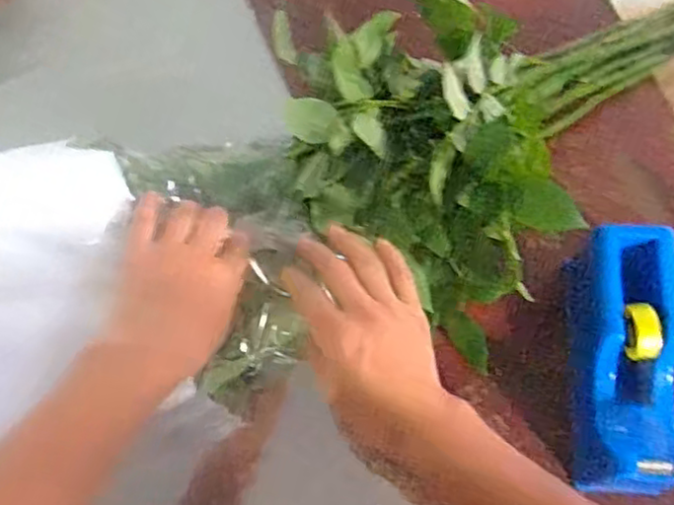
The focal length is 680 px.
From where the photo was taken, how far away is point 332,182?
54.4 centimetres

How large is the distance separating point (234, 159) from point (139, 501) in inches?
15.11

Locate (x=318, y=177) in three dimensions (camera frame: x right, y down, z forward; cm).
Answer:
(-1.4, -5.8, 54.2)

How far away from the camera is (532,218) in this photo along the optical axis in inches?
20.65

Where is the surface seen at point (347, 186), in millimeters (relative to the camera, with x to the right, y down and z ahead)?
(9, -51, 547)

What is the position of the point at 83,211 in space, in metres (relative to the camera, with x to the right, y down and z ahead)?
(-0.179, -0.028, 0.493)

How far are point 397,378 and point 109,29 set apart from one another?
1.675ft

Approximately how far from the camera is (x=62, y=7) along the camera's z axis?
74.3 centimetres

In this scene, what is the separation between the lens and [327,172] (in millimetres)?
543

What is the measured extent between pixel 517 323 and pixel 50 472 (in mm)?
370

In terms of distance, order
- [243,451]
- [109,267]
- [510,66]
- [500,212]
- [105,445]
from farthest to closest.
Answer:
[243,451] → [510,66] → [500,212] → [109,267] → [105,445]

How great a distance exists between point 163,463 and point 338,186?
36.7cm

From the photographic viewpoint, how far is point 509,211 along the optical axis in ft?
1.747

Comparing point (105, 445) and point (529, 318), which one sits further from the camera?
point (529, 318)

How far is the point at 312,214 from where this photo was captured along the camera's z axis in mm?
538

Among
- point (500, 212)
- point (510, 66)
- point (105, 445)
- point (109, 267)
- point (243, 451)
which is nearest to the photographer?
point (105, 445)

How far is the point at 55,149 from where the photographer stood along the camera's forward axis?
1.650 ft

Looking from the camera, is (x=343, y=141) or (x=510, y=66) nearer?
(x=343, y=141)

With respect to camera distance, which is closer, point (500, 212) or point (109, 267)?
point (109, 267)

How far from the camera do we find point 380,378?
16.67 inches

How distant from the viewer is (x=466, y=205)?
547 millimetres

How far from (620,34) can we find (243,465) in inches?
22.48

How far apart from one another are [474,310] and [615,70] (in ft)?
0.872
